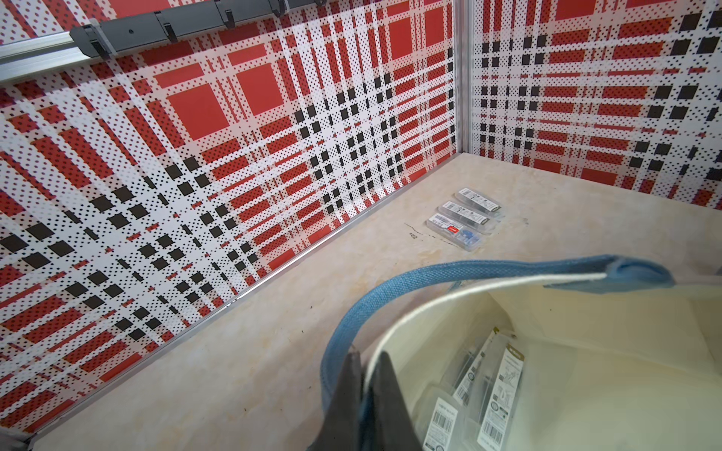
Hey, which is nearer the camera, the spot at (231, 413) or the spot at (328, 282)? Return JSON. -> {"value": "spot at (231, 413)"}
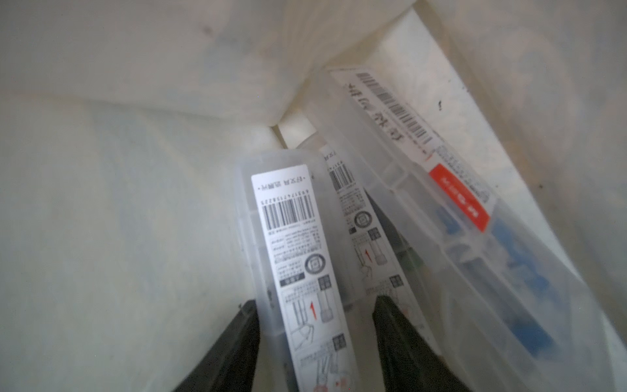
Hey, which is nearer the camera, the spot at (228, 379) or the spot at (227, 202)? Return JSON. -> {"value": "spot at (228, 379)"}
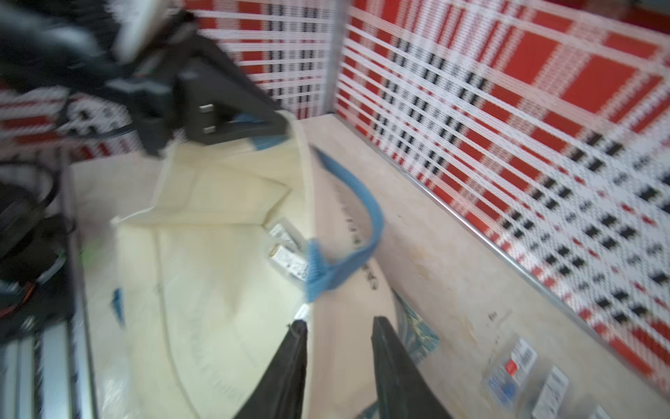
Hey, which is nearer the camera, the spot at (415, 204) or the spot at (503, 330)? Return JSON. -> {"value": "spot at (503, 330)"}
